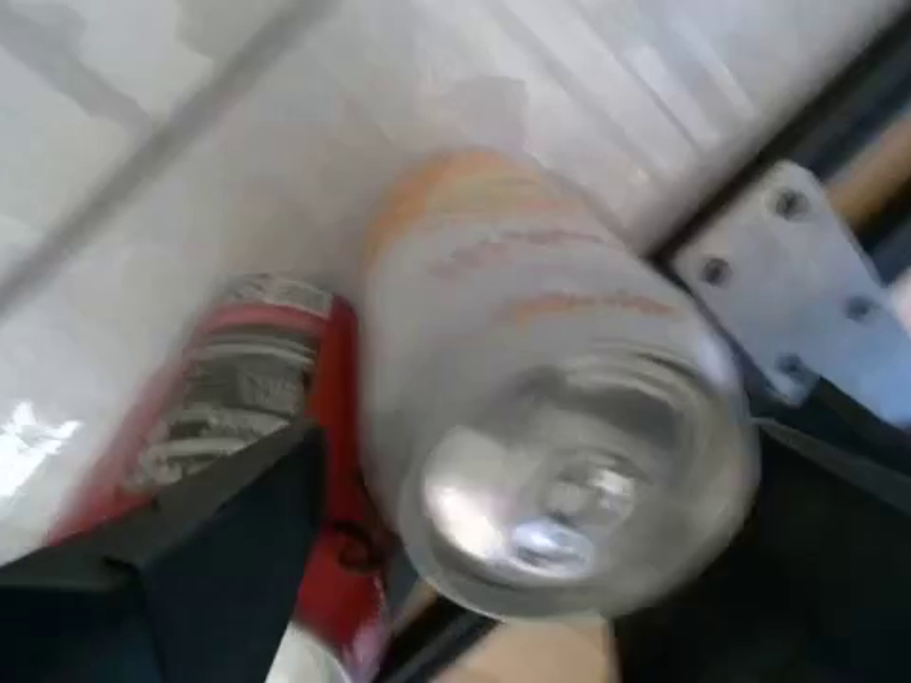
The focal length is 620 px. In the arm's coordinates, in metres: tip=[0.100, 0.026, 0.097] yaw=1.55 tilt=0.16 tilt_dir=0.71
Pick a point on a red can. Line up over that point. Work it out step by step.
Red can: pixel (240, 410)
Spot straight below the gripper: (482, 251)
Error right in the image ≈ -0.058 m
Error up in the image ≈ -0.004 m
Image right, in the arm's axes = (cos(yaw), sin(yaw)) = (cos(1.55), sin(1.55)) = (0.021, 1.000)
Image up, in the arm's axes = (-sin(yaw), cos(yaw)) = (-1.000, 0.021)
Move = error right * image right + error up * image up = -0.058 * (0.021, 1.000) + (-0.004) * (-1.000, 0.021) = (0.003, -0.058) m
Goal = tip + move = (0.100, 0.026) + (0.003, -0.058) = (0.103, -0.032) m
Length of the move = sqrt(0.003^2 + (-0.058)^2) = 0.058 m
Lined up before the move (within 0.02 m)? 0.058 >= 0.02, so no
